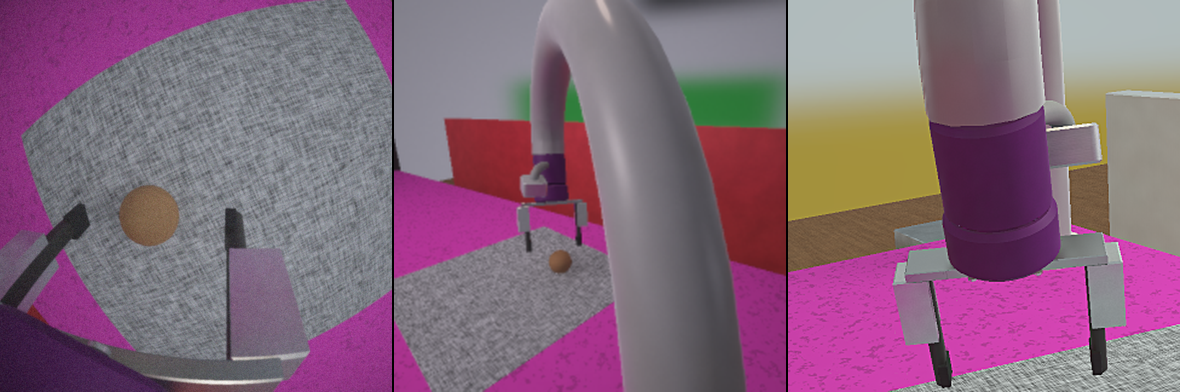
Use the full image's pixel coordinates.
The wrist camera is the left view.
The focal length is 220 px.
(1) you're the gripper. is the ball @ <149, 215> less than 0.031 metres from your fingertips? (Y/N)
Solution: Y
